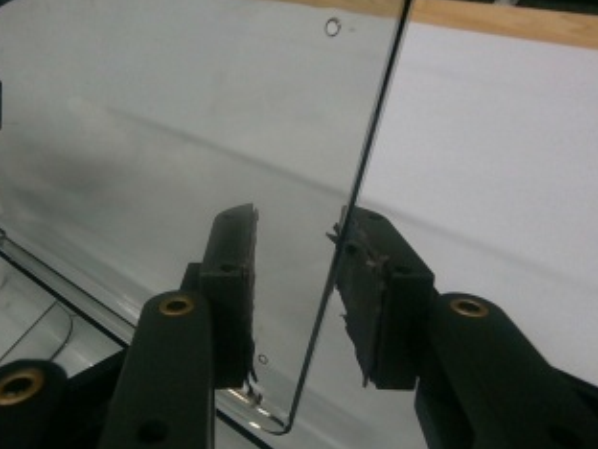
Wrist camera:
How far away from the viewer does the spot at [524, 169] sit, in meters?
~0.239 m

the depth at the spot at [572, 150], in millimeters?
~245 mm

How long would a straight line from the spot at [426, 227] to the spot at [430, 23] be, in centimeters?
~20.9 cm

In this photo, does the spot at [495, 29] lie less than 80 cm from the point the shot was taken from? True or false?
True

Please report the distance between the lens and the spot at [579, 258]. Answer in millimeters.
~205 mm

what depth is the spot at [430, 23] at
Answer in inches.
~13.6 in

